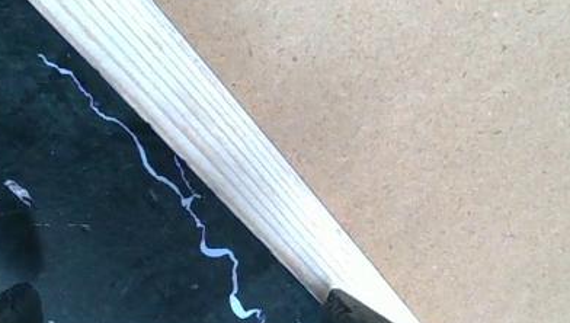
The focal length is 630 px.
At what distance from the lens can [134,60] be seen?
126mm

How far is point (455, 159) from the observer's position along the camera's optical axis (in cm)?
16.1

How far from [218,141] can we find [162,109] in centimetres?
1.5

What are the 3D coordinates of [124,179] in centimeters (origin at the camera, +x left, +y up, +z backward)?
(3.7, -0.4, -14.1)

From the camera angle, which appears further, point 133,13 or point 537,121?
point 537,121

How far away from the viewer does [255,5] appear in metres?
0.128

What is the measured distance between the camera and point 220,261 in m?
0.161

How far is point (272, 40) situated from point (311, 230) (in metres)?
0.050

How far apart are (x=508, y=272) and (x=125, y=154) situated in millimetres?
112

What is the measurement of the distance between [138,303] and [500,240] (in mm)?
98

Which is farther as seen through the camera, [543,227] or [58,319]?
[543,227]

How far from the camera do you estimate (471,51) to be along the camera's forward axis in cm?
14.8

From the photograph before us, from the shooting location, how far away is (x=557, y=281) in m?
0.192

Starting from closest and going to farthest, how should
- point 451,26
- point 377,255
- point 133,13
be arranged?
point 133,13 → point 451,26 → point 377,255

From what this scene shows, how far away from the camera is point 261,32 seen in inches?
5.16

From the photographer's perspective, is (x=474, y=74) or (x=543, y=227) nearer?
(x=474, y=74)

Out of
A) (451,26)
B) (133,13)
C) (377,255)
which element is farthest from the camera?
(377,255)

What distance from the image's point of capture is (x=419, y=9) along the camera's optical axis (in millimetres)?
140

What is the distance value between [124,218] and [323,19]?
0.207 feet

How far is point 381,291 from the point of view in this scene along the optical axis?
17.3 cm

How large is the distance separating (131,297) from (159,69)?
0.063 meters

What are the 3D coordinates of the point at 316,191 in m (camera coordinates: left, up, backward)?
(-0.007, -0.007, -0.153)

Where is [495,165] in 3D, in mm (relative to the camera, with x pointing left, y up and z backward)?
(-51, -1, -165)
